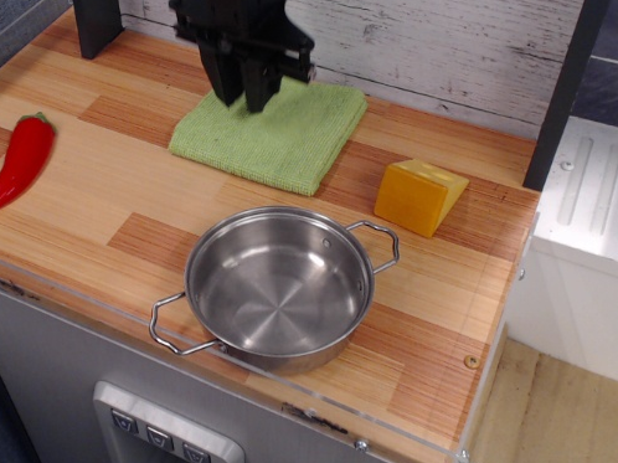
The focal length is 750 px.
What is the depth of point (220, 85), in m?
0.494
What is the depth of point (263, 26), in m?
0.452
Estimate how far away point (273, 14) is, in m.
0.458
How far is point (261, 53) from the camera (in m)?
0.457
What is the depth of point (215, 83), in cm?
49.6
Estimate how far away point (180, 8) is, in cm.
47.4
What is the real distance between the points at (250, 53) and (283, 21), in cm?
2.9
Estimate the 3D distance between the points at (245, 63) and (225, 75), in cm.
3.4
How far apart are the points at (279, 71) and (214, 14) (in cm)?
5.2
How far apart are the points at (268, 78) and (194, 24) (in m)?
0.065
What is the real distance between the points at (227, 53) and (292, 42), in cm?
5.7
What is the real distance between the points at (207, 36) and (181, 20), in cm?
2.6
